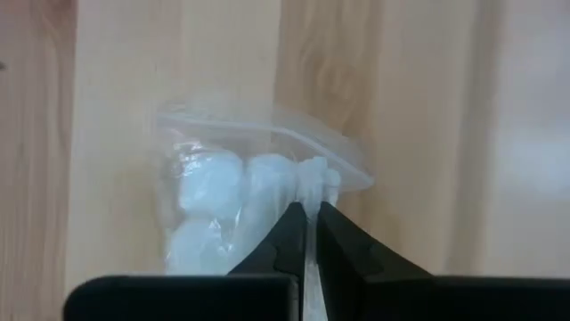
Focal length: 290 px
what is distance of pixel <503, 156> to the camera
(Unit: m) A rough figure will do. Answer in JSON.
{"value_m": 0.13}
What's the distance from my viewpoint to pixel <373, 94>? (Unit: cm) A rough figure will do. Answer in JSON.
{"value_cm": 13}
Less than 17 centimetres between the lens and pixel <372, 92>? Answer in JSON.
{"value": true}
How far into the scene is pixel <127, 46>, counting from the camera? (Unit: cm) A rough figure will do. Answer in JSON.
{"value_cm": 12}
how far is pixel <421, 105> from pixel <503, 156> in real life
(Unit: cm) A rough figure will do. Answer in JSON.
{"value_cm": 5}
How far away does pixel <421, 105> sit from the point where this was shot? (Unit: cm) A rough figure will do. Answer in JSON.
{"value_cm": 13}
